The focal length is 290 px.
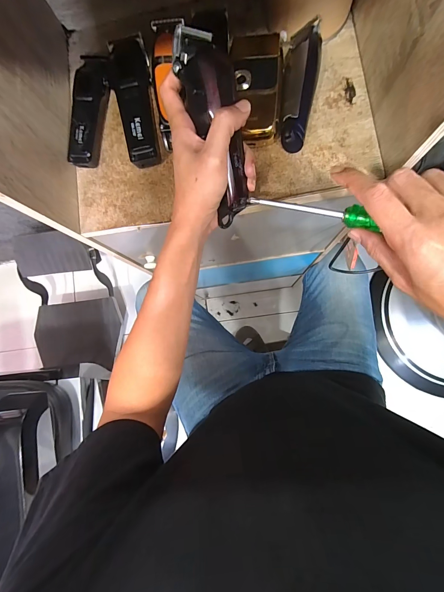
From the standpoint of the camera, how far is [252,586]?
168mm

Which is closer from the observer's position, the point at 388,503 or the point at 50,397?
the point at 388,503

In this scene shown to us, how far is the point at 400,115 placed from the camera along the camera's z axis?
0.287 metres

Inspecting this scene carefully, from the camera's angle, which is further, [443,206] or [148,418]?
[148,418]

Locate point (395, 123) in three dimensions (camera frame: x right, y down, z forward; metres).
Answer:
(0.180, -0.179, 0.298)

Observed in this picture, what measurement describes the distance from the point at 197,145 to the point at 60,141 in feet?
0.634

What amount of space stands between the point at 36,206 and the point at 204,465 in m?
0.311

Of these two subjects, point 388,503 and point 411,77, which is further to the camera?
point 411,77

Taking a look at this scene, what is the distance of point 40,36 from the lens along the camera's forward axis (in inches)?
13.29

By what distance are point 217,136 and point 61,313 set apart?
1.085m

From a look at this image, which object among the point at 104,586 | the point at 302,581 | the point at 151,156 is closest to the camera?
the point at 302,581

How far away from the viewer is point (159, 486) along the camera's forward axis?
0.261m

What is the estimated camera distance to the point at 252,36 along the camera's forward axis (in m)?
0.371

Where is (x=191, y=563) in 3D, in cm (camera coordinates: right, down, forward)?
(-2.0, 17.7, 19.0)

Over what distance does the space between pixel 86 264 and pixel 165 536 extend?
3.140ft

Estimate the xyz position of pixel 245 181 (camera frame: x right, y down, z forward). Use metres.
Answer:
(0.026, -0.123, 0.310)

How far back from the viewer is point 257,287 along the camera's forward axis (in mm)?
1203

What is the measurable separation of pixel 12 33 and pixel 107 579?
0.486 metres

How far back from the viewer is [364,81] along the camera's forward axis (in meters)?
0.343

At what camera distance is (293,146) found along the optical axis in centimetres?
33.6

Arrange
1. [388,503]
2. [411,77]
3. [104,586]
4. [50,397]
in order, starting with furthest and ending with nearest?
[50,397], [411,77], [388,503], [104,586]

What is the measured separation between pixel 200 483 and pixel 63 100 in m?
0.470

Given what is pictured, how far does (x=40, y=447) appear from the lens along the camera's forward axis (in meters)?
0.479
